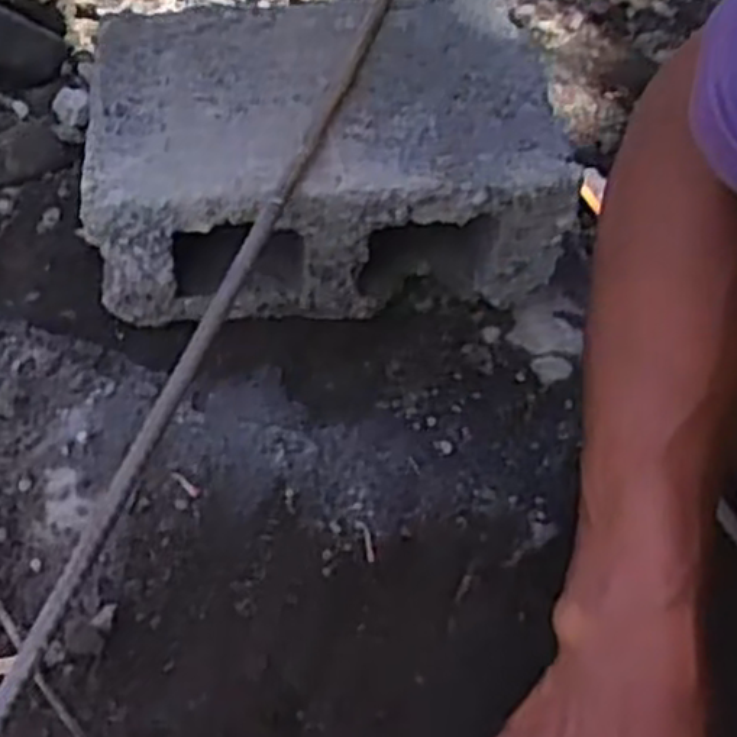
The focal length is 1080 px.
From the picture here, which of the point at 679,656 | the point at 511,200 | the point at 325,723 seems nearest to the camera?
the point at 679,656

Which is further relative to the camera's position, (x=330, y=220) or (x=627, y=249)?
(x=330, y=220)

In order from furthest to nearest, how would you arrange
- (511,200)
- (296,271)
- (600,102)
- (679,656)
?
1. (600,102)
2. (296,271)
3. (511,200)
4. (679,656)

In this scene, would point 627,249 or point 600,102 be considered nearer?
point 627,249

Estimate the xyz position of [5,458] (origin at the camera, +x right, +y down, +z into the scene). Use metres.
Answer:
(-0.209, 0.052, 0.614)

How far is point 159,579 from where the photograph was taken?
57.4cm

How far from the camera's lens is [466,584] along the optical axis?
23.62 inches

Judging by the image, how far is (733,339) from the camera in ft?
1.503

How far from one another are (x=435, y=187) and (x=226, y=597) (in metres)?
0.247

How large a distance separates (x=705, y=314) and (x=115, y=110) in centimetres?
35.4

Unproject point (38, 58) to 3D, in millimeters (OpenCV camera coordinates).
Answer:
(-263, -246, 822)

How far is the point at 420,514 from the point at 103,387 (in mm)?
202

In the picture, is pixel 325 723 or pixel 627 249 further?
pixel 325 723

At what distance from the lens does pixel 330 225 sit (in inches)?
24.01

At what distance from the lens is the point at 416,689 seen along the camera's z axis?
568mm

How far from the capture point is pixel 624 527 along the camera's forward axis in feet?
1.503

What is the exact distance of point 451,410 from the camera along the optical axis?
2.179ft

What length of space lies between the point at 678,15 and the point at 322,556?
0.567 meters

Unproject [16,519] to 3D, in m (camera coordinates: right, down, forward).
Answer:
(-0.195, 0.083, 0.593)

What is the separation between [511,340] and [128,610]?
0.292m

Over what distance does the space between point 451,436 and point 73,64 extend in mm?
438

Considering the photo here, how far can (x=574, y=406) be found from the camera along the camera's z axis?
2.231 feet

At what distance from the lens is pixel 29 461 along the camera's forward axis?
24.08 inches
